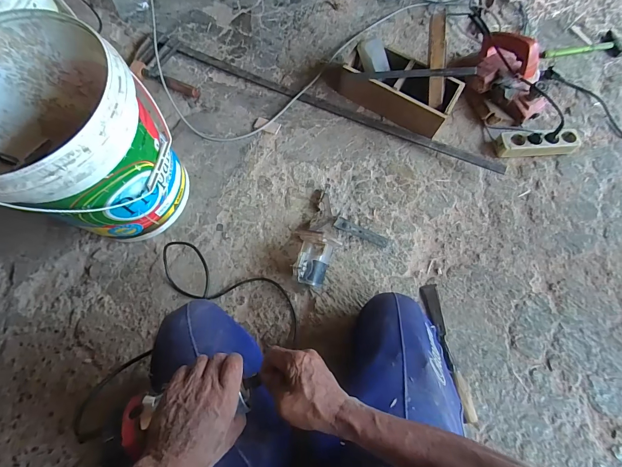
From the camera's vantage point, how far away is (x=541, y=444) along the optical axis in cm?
64.9

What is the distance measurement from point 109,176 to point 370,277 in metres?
0.567

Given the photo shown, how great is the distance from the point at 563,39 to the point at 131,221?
1339 mm

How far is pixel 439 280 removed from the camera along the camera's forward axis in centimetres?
76.5

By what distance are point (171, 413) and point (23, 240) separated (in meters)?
0.701

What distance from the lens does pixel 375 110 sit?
35.15 inches

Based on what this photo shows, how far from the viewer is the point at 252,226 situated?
0.793 m

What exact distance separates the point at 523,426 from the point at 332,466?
50.6cm

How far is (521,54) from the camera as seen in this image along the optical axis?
815 millimetres

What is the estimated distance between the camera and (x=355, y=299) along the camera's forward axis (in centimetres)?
74.1

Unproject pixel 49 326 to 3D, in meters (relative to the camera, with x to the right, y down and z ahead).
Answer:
(-0.580, 0.206, 0.707)

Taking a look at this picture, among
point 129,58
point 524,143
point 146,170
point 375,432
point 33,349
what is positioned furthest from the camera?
point 129,58

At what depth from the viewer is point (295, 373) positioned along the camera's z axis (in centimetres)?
37.9

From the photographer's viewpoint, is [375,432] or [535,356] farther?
[535,356]

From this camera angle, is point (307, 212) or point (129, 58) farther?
point (129, 58)

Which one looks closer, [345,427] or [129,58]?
[345,427]

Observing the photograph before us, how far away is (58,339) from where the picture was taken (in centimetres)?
70.1

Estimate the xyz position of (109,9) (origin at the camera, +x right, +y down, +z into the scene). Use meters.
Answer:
(-0.647, -0.718, 1.023)

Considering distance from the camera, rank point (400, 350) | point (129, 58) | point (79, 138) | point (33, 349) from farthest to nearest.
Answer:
point (129, 58)
point (33, 349)
point (400, 350)
point (79, 138)

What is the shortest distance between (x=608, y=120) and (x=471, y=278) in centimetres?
63.4

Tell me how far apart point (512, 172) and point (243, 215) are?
2.388 ft

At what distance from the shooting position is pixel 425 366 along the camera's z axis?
501 millimetres

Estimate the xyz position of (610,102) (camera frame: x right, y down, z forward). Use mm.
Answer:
(858, -374, 913)
